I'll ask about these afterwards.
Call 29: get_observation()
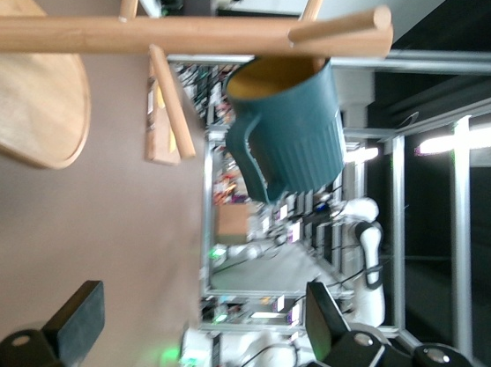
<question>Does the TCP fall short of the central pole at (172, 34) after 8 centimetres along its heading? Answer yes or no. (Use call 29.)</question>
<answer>No</answer>
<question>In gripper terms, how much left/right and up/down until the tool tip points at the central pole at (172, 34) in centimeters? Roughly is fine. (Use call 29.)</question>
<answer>3 centimetres to the left and 14 centimetres up</answer>
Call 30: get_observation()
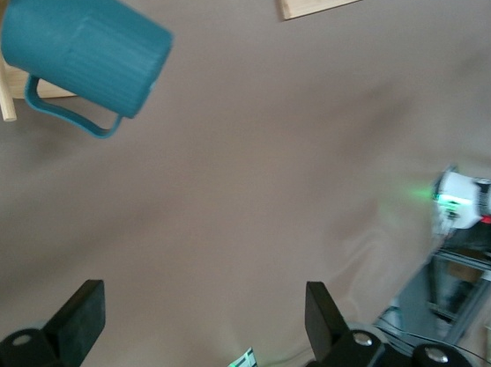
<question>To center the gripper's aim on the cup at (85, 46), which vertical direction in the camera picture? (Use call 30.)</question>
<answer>Up</answer>
